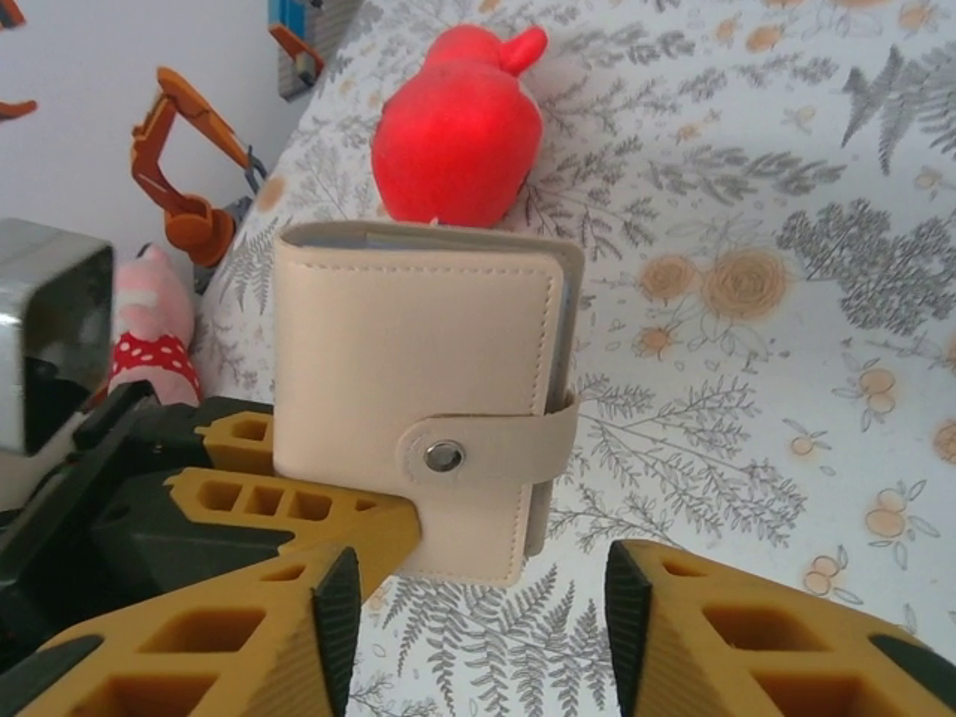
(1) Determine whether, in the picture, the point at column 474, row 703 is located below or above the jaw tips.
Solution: below
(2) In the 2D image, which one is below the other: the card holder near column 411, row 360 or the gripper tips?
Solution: the gripper tips
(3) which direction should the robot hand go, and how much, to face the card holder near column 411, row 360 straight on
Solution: left 17 millimeters, then up 9 millimeters
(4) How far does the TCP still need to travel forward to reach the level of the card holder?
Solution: ~56 millimeters
